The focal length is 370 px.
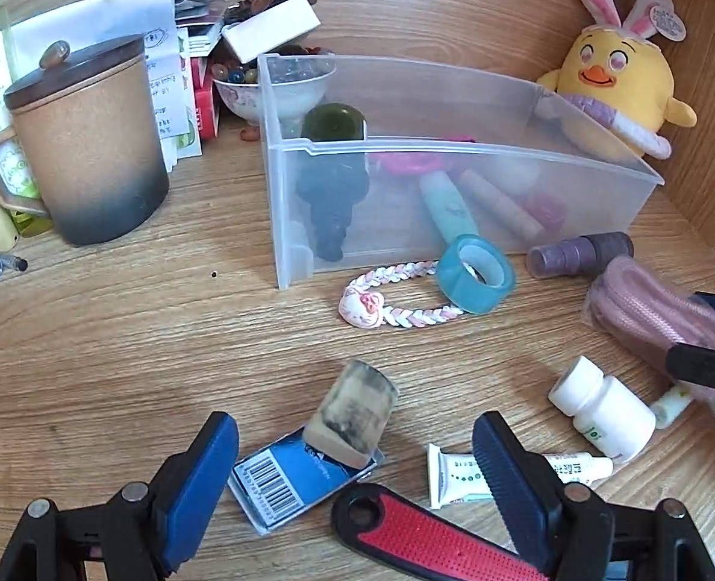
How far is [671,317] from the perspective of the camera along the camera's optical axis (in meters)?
0.147

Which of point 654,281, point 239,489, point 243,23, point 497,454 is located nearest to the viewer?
point 497,454

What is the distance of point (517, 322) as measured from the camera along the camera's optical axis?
18.2 cm

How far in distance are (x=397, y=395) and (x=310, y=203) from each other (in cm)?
8.4

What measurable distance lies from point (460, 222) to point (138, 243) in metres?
0.185

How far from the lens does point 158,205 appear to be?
8.33 inches

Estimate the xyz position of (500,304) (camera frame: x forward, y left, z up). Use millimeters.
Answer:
(189, -77, -7)

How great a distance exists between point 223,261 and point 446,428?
140mm

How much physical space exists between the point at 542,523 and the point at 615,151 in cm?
27.8

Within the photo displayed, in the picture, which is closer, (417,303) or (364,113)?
(417,303)

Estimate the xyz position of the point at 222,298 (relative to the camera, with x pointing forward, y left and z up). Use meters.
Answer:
(0.174, 0.066, -0.003)

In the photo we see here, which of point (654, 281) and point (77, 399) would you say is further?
point (654, 281)

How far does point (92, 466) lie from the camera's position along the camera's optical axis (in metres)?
0.110

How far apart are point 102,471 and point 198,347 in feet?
0.234

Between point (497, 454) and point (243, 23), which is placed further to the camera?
point (243, 23)

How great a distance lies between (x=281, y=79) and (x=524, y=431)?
0.275 metres

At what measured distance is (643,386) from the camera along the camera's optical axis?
16.0cm

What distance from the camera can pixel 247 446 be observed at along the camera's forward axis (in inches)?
5.03

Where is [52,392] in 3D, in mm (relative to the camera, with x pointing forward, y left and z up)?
(127, 146, -45)

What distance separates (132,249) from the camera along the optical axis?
19.2 centimetres

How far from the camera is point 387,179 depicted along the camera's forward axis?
5.85 inches

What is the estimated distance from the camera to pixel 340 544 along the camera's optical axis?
0.106 metres

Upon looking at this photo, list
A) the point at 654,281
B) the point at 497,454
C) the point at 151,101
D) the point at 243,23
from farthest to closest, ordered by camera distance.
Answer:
the point at 243,23 → the point at 151,101 → the point at 654,281 → the point at 497,454
